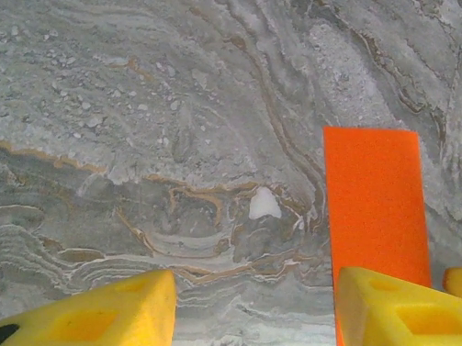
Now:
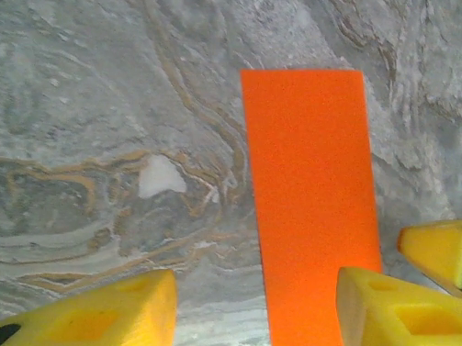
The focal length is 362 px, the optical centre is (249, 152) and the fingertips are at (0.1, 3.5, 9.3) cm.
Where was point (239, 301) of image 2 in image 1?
[314, 315]
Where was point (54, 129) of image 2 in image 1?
[200, 161]
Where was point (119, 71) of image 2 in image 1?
[242, 123]
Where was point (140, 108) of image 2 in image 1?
[254, 151]
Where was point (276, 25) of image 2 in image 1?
[350, 93]
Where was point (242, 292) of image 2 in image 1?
[317, 308]
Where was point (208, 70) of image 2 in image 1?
[300, 125]
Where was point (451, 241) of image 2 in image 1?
out of view
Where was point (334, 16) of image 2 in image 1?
[395, 86]
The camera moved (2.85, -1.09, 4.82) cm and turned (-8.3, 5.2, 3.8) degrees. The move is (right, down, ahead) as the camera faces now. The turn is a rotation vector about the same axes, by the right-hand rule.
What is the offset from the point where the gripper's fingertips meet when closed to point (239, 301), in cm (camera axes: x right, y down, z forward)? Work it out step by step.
In image 1: (314, 315)
Lens distortion: small
Without the rotation = (314, 315) rotated by (8.3, -5.2, -3.8) degrees = (286, 251)
Parallax in y = 251 - 301 = -50 px
Pixels from centre = 251 - 152 = 99 px
Depth = (focal length * move down - pixels from centre * move ahead) / parallax = (362 * (-1.09) - 99 * 4.82) / (-50) = (-394.58 - 477.18) / (-50) = -871.76 / (-50) = 17.4 cm
Right of the camera = (x - centre x) * depth / focal length = (239 - 249) * 17.4 / 362 = -0.5 cm
Down from the camera = (y - centre y) * depth / focal length = (301 - 152) * 17.4 / 362 = 7.2 cm
From the fingertips = (right, down, depth) - fingertips = (-0.5, 7.2, 17.4) - (0.1, 3.5, 9.3) = (-0.6, 3.7, 8.1) cm
Is that point where the fingertips would close? no
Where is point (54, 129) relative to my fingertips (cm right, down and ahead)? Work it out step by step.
In image 1: (200, 161)
Lens distortion: small
Without the rotation = (200, 161) rotated by (8.3, -5.2, -3.8) degrees = (165, 112)
Parallax in x = 165 - 54 = 111 px
Pixels from centre = 165 - 249 = -84 px
Depth = (focal length * move right - pixels from centre * move ahead) / parallax = (362 * 2.85 - (-84) * 4.82) / 111 = (1031.7 - (-404.88)) / 111 = 1436.58 / 111 = 12.9 cm
Right of the camera = (x - centre x) * depth / focal length = (54 - 249) * 12.9 / 362 = -6.9 cm
Down from the camera = (y - centre y) * depth / focal length = (129 - 152) * 12.9 / 362 = -0.8 cm
From the fingertips = (right, down, depth) - fingertips = (-6.9, -0.8, 12.9) - (0.1, 3.5, 9.3) = (-7.0, -4.3, 3.6) cm
Is that point where the fingertips would close? no
